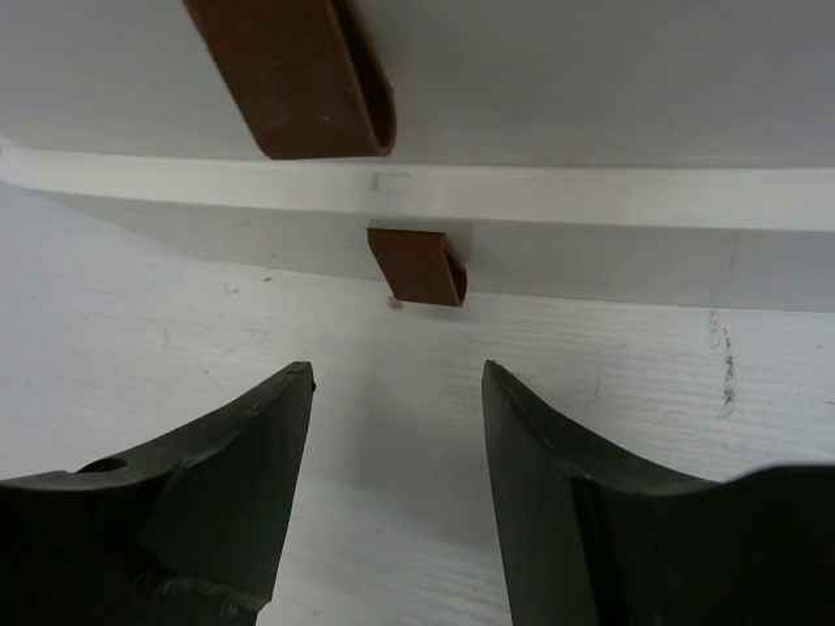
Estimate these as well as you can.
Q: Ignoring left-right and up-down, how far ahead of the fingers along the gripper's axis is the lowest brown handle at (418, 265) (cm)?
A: 1.3
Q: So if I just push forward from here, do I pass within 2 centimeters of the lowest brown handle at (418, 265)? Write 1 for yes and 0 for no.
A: 0
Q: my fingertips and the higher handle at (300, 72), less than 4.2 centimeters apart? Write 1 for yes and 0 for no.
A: 0
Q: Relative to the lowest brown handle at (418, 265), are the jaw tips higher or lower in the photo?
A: lower
